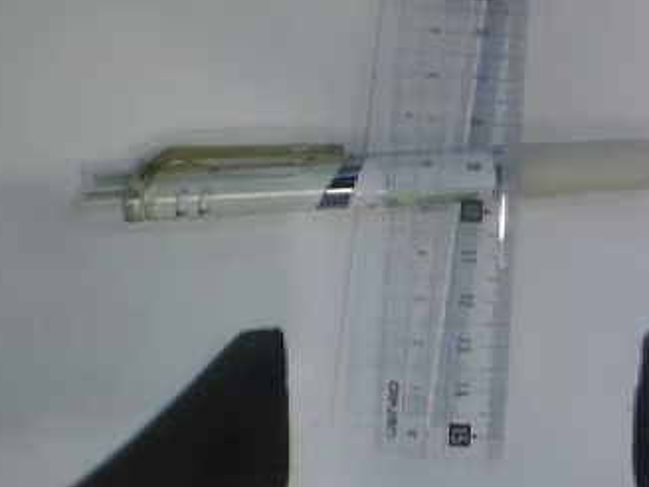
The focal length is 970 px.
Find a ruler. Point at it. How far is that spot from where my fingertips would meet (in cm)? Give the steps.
Where the fingertips would meet: pixel (464, 399), depth ≈ 12.0 cm
Ruler: pixel (430, 284), depth ≈ 23.0 cm
Forward = object depth − fingertip depth = 23.0 − 12.0 = 11.0 cm
Right of the fingertips ≈ -0.6 cm
Down from the fingertips ≈ 0.2 cm
Straight-line distance = √(forward² + right² + down²) = √(11.0² + (-0.6)² + 0.2²) = 11.0 cm
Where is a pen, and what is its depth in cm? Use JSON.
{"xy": [200, 179], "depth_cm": 21.8}
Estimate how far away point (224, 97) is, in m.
0.222
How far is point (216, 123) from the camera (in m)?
0.223
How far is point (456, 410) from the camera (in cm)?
23.5
